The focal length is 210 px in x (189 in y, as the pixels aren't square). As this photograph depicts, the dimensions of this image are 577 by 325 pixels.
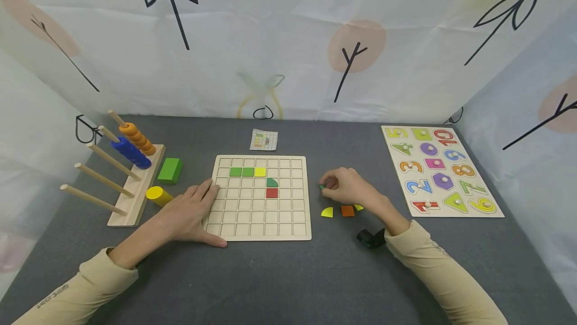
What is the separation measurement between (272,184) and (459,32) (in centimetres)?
51.0

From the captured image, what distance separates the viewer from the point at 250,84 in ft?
1.687

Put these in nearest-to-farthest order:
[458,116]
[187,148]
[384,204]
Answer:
1. [384,204]
2. [187,148]
3. [458,116]

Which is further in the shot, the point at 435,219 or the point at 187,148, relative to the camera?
the point at 187,148

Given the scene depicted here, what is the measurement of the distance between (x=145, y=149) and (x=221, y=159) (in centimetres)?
16.8

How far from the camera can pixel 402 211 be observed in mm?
480

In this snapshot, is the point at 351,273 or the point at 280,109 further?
the point at 280,109

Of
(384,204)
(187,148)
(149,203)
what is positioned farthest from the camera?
(187,148)

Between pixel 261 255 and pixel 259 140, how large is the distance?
311 mm

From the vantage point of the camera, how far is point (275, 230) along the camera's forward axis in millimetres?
433

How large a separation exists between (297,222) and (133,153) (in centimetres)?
37.4

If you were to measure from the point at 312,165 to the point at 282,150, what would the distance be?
3.54 inches

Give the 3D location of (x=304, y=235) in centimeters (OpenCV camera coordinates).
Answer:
(2.9, 16.7, 43.2)

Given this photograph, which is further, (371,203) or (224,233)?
(224,233)

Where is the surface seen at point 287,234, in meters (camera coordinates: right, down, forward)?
(-0.005, 0.164, 0.432)

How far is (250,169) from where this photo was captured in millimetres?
509

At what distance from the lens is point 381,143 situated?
0.588 meters

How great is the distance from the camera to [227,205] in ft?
1.497

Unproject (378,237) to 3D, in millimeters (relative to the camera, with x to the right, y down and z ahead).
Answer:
(162, 152, 384)

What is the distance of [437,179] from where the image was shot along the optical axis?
1.726ft

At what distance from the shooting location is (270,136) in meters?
0.577

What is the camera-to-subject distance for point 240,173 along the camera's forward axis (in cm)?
50.2

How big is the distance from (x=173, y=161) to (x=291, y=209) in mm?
296
